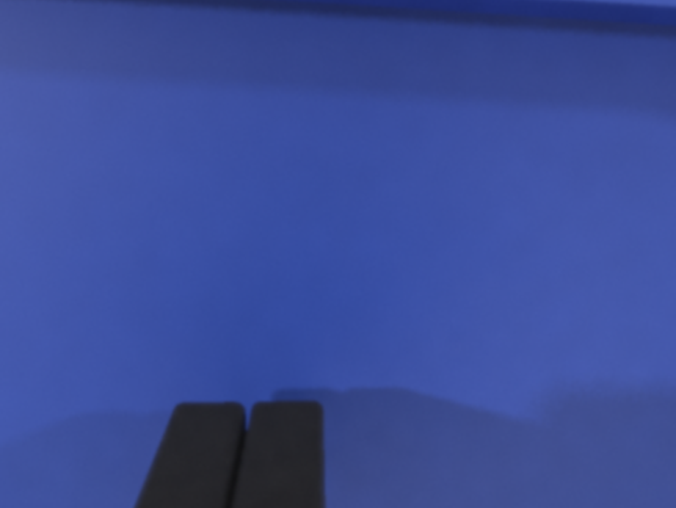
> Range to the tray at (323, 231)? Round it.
10 cm
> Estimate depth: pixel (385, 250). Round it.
10 cm
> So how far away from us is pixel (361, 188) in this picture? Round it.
10 cm
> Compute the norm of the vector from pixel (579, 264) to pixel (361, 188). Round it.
3 cm
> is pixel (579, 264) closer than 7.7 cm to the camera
nope
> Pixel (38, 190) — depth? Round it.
10 cm
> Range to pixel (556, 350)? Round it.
11 cm
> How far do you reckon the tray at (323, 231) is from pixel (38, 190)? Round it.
4 cm
